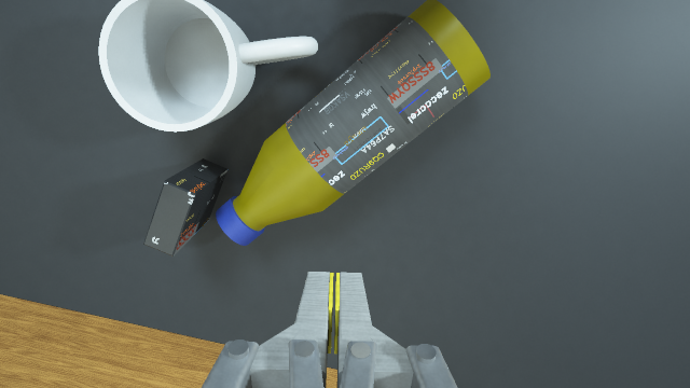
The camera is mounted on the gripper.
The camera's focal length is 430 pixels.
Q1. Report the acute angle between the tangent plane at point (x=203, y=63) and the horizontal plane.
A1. approx. 0°

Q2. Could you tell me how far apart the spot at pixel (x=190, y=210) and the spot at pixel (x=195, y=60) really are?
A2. approx. 101 millimeters

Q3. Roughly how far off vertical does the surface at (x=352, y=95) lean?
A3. approx. 55°

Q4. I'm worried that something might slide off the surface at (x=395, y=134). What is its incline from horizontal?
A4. approx. 34°

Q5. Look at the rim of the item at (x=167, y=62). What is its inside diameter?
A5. approx. 63 millimeters

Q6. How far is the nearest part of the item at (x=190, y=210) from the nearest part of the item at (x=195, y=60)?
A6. approx. 27 millimeters

